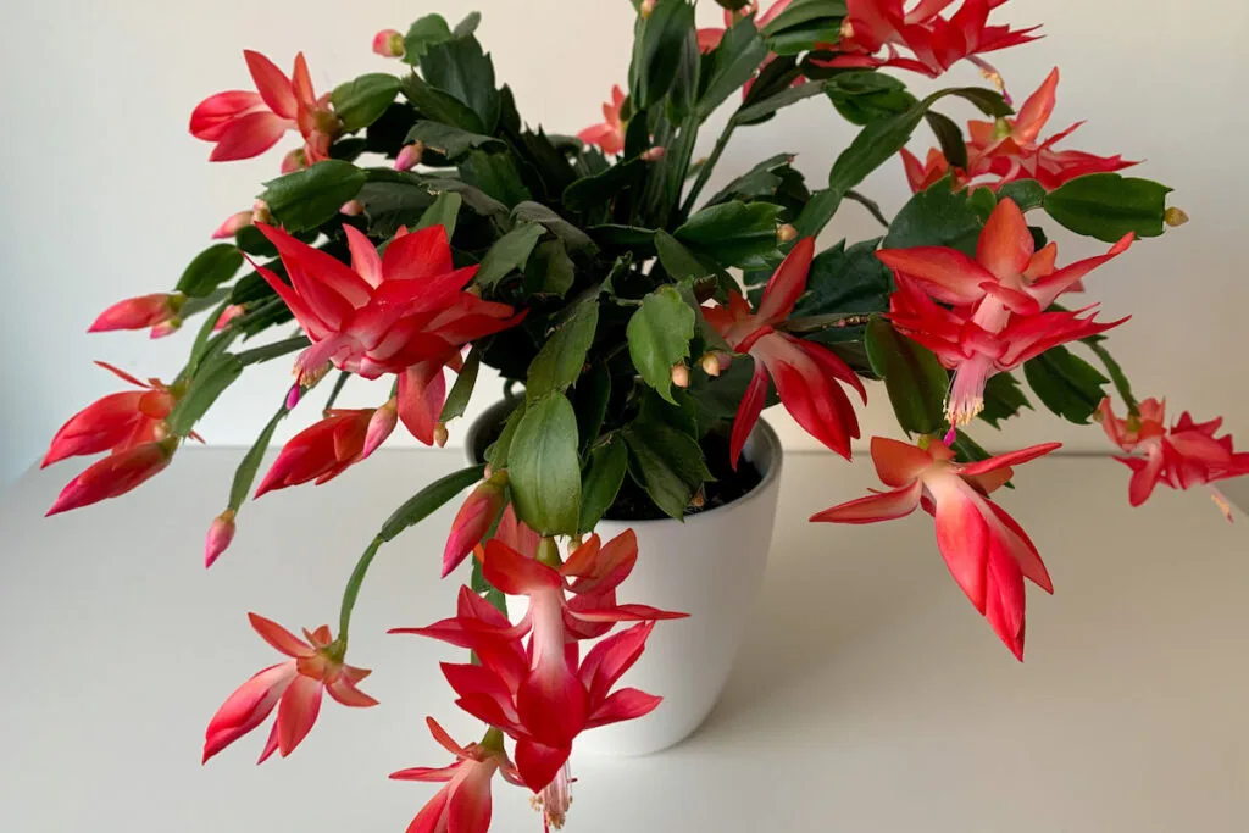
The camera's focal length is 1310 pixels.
Which of the two, the pink flower seen at (549, 657) or the white ceramic pot seen at (690, 587), is further from the camera?
A. the white ceramic pot
B. the pink flower
A. the white ceramic pot
Distance of the red flower seen at (989, 303) from the lens?
A. 40 centimetres
B. 82 centimetres
A. 40 centimetres
Looking at this photo, what's the depth of the surface at (756, 682)?
A. 11 centimetres
B. 34 centimetres
C. 19 centimetres
D. 61 centimetres
D. 61 centimetres
Which of these is closer to the viewer: the surface at (95, 625) or the surface at (1147, 366)?
A. the surface at (95, 625)
B. the surface at (1147, 366)
A. the surface at (95, 625)
How far does the surface at (888, 554) lie from the point of view of this shot?
A. 71 centimetres
B. 36 centimetres
A. 71 centimetres
